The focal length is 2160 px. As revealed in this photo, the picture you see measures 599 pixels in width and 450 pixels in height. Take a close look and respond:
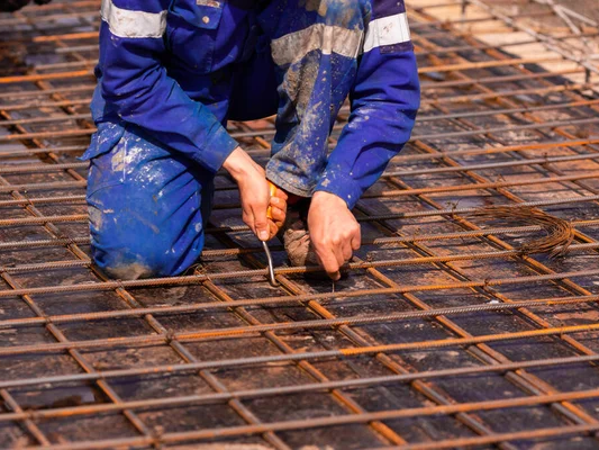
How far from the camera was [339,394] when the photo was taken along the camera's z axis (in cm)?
477

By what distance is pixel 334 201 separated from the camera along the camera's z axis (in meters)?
5.57

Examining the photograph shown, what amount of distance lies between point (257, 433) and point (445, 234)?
2.05 metres

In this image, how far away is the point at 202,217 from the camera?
6.19 metres

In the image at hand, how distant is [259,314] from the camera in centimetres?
555

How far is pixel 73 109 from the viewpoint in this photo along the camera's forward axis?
8.49 m

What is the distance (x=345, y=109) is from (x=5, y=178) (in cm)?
180

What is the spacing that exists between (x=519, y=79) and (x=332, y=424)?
4.75 meters

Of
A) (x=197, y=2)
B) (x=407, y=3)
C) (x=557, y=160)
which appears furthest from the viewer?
(x=407, y=3)

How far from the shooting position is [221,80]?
6.05 m

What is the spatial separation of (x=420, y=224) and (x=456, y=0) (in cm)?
511

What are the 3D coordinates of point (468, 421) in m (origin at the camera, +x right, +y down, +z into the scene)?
(0.36, 0.42, 4.58)

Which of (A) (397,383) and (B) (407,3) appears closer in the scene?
(A) (397,383)

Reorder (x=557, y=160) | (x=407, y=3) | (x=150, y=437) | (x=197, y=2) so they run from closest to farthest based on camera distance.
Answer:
(x=150, y=437), (x=197, y=2), (x=557, y=160), (x=407, y=3)

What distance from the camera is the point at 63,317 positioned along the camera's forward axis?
5311mm

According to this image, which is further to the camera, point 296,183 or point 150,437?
point 296,183

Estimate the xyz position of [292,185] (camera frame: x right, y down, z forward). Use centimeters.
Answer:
(-2, -11, 575)

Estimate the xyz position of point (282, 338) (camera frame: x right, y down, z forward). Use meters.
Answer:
(-0.04, 0.28, 5.32)

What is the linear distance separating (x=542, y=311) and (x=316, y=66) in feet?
2.86

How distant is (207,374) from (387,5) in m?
1.36

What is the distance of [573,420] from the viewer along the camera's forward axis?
15.2 feet

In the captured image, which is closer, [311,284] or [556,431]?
[556,431]

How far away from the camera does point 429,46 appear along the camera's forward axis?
997cm
